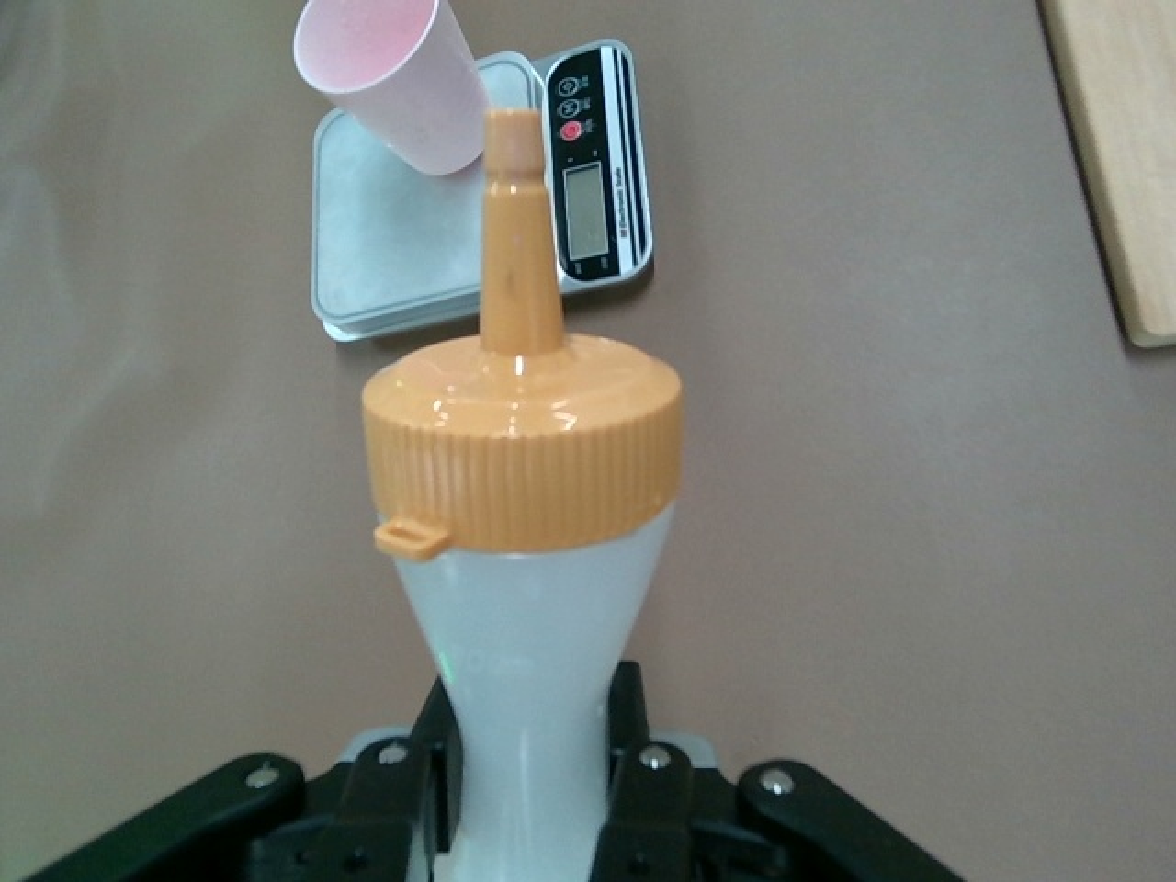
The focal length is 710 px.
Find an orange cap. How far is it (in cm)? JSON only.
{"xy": [524, 436], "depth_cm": 9.5}
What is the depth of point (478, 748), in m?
0.124
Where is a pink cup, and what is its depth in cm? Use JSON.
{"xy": [394, 63], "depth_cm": 33.0}
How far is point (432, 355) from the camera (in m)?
0.113
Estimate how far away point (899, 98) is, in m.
0.359
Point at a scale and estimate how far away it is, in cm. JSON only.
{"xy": [397, 230], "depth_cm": 39.9}
